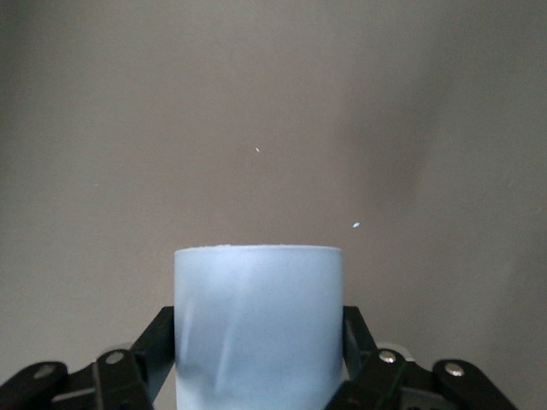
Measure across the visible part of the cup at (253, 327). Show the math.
Real span ≈ 6.5 cm
Opposite edges: (174, 327), (341, 327)
Span in the image = 341 - 174 = 167 px
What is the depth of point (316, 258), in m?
0.122
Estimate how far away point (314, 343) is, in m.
0.118
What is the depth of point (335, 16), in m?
0.377
